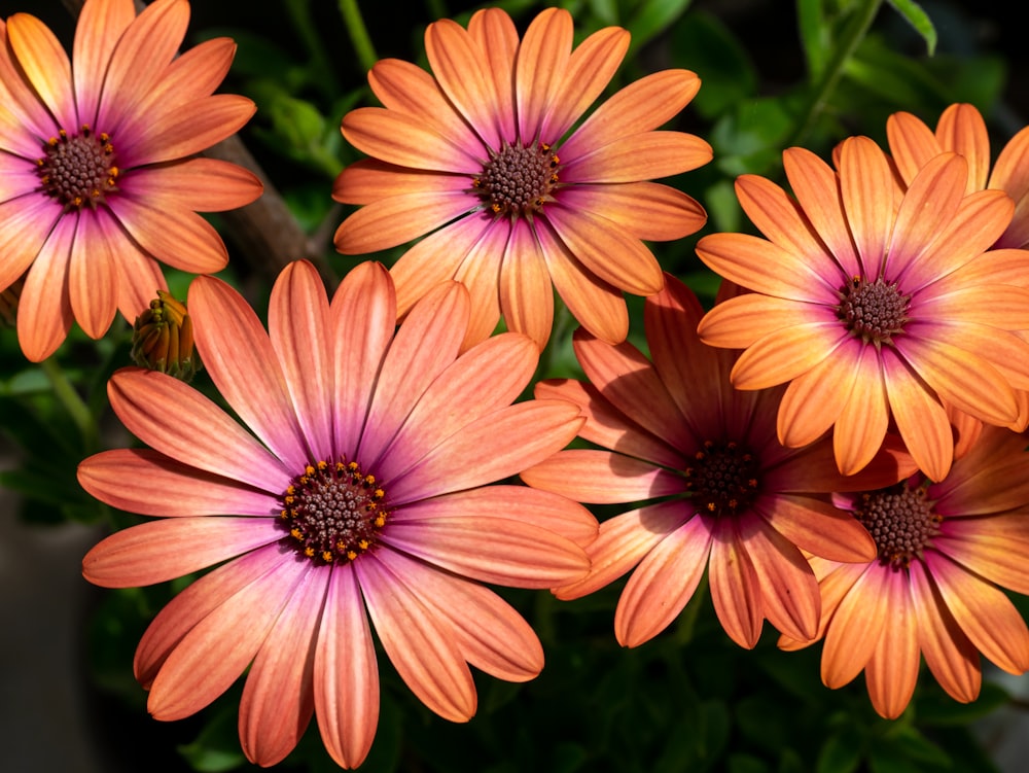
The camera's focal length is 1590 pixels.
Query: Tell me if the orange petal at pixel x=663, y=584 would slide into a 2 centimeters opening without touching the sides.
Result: yes
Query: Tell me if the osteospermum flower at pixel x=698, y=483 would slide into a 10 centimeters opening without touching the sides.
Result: yes
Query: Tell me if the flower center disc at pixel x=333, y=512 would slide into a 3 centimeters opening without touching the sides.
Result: yes
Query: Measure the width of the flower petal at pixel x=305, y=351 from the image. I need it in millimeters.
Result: roughly 8 millimeters
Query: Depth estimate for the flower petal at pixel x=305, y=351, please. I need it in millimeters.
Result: roughly 215 millimeters
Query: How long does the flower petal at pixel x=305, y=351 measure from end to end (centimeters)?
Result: roughly 2.7 centimeters
